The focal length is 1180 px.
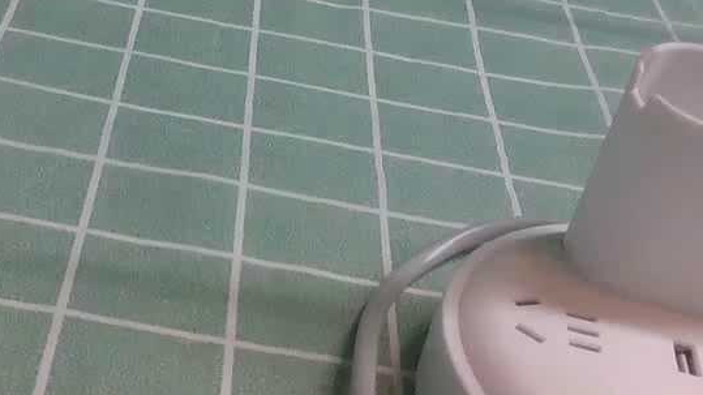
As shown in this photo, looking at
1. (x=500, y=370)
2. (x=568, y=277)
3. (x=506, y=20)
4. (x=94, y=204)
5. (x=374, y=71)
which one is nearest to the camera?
(x=500, y=370)

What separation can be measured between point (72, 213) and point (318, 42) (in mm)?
173

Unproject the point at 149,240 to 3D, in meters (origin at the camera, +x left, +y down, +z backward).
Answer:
(0.065, 0.014, -0.375)

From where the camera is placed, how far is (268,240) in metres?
0.39

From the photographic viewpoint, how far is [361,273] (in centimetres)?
38.2

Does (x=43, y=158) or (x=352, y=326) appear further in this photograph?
(x=43, y=158)

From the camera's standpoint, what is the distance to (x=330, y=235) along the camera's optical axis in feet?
1.30

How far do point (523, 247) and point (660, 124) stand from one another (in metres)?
0.06

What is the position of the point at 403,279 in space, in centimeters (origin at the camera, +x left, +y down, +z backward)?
(-1.6, 2.6, -37.2)

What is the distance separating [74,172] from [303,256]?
8.5cm

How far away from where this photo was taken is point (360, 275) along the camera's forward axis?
1.249 feet

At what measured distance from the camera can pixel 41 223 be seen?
370mm

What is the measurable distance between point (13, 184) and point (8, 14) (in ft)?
0.40

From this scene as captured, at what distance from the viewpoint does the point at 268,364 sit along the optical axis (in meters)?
0.33

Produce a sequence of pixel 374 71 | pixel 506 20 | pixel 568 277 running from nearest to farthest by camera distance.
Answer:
pixel 568 277
pixel 374 71
pixel 506 20

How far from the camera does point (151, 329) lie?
339mm

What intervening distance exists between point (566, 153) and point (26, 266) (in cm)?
22.5

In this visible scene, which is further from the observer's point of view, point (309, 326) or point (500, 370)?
point (309, 326)

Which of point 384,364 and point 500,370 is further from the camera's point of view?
point 384,364

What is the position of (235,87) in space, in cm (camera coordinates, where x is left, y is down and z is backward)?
(4.6, -4.3, -46.9)

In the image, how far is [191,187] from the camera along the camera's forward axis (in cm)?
40.5

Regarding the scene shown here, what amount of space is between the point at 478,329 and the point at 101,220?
13.4 centimetres

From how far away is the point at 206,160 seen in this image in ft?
1.38
